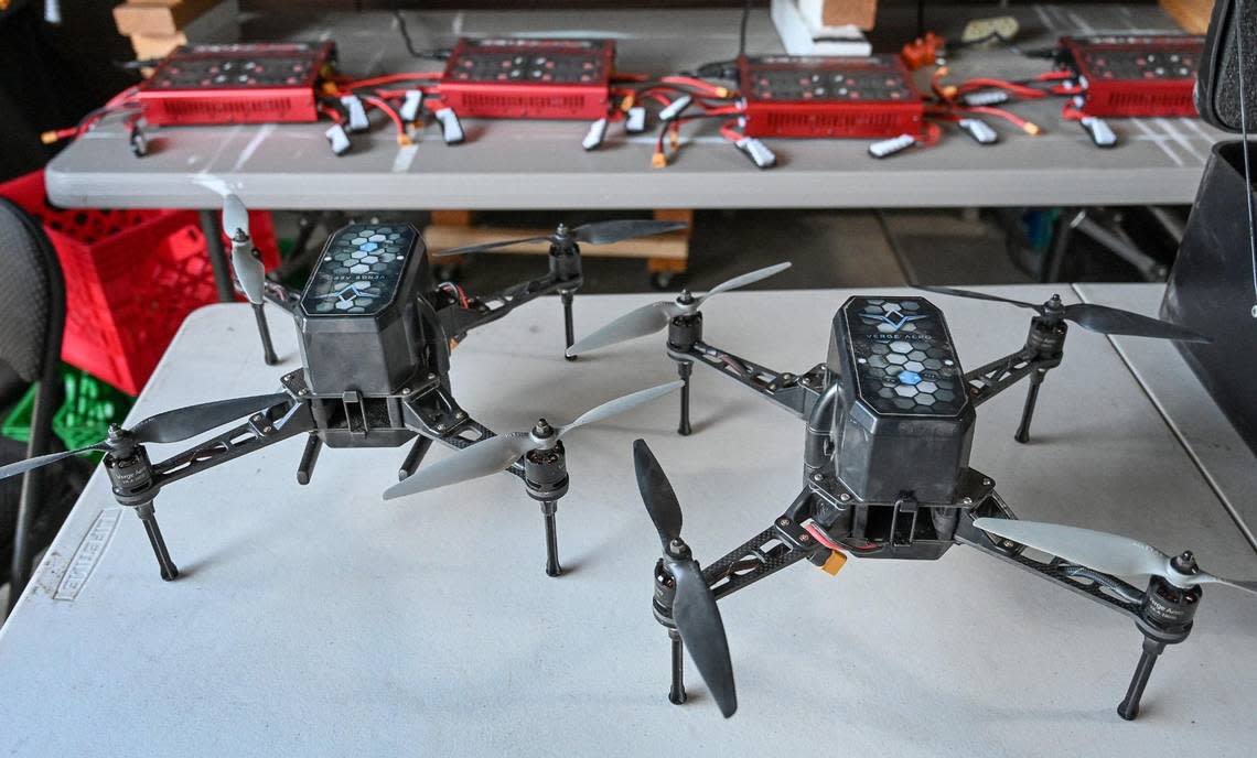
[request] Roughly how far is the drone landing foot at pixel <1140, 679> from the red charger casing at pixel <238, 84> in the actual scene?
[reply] Estimated: 119 cm.
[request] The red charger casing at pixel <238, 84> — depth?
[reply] Approximately 171 cm.
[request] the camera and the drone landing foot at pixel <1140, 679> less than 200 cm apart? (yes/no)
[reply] Yes.
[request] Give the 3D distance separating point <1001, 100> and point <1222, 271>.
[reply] Just about 52 cm.
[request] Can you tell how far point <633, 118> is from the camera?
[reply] 171 cm or so.
